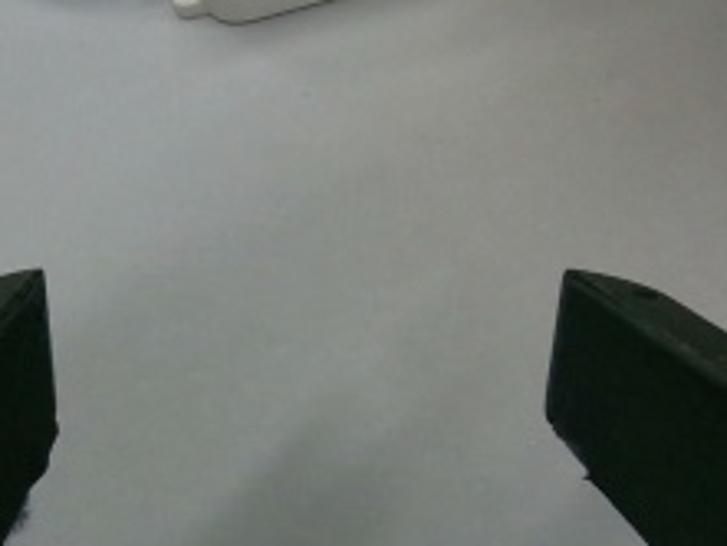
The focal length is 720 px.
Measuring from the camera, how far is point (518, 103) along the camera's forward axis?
19.3 centimetres

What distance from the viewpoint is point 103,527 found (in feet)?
0.44

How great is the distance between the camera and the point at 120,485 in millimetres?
138

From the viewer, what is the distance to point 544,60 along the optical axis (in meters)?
0.20

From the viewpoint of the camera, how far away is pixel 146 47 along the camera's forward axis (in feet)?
0.68

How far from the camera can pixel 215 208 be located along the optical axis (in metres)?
0.17

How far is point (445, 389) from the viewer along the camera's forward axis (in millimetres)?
150

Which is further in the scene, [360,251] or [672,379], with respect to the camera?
[360,251]

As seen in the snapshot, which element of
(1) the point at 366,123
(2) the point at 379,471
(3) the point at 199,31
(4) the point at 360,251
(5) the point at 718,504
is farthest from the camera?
(3) the point at 199,31

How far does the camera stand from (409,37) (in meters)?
0.21

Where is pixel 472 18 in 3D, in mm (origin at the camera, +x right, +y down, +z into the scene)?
(30, -73, 211)

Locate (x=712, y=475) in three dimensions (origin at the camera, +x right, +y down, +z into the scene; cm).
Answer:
(3.5, 2.0, 7.8)

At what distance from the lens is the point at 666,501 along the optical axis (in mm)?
85

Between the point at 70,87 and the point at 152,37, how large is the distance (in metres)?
0.03

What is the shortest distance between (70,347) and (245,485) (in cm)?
5.2

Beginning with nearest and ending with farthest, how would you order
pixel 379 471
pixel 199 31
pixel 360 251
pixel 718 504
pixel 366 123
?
pixel 718 504
pixel 379 471
pixel 360 251
pixel 366 123
pixel 199 31

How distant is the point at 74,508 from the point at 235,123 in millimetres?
106

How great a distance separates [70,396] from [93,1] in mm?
140

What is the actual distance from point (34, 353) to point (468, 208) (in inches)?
4.48

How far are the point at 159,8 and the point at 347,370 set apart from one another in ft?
0.45

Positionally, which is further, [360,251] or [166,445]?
[360,251]

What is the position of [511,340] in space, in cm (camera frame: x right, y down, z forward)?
(3.0, 1.4, 15.6)
